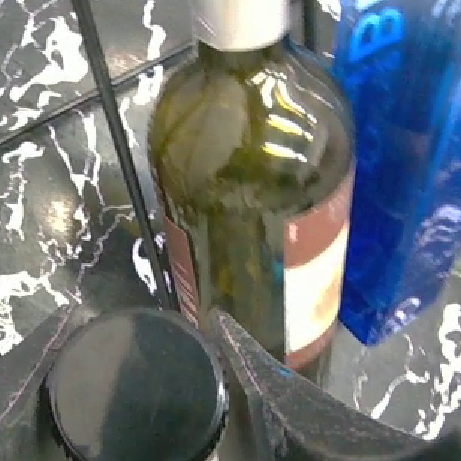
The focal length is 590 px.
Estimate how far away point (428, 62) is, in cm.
19.8
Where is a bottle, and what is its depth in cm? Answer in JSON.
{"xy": [250, 121], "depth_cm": 18.0}
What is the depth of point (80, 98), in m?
0.341
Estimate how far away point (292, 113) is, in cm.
18.1
